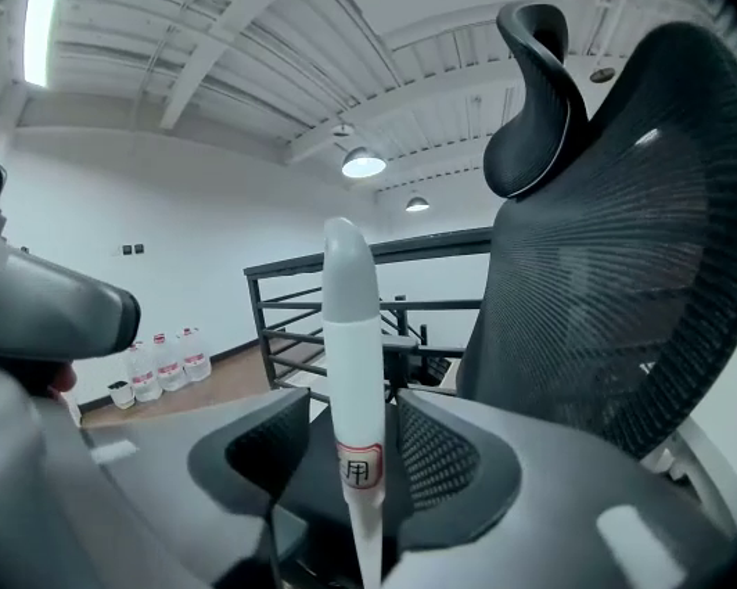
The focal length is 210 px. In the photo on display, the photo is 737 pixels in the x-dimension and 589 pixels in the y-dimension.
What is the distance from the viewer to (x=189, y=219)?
173.3 centimetres

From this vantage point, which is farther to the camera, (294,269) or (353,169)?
(353,169)

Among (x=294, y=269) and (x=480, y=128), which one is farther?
(x=480, y=128)

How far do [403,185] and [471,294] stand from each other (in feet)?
10.86

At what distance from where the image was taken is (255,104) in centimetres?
171.6

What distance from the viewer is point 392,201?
538.9 cm

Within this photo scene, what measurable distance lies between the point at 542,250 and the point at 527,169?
137 mm

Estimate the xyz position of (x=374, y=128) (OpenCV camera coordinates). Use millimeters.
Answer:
(133, -2611, 2777)

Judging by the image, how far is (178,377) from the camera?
1478 millimetres

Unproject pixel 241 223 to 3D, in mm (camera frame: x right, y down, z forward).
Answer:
(-1589, -890, 2296)

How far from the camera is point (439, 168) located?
14.643 feet

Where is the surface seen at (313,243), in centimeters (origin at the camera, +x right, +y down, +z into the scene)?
(-92.9, -87.6, 343.3)

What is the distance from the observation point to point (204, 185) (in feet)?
5.99

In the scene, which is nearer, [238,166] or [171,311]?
[171,311]

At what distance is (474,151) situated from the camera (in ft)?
10.67

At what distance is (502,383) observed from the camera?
0.790ft

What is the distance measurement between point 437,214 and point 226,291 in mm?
4815

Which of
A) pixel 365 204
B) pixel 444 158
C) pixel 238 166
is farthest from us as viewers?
pixel 365 204

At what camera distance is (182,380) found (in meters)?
1.52

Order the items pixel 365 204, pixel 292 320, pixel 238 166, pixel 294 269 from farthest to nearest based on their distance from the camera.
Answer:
pixel 365 204 > pixel 238 166 > pixel 292 320 > pixel 294 269

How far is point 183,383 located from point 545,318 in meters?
2.52

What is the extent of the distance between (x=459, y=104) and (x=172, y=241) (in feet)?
13.26

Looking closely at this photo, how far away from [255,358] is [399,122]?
389.2 cm
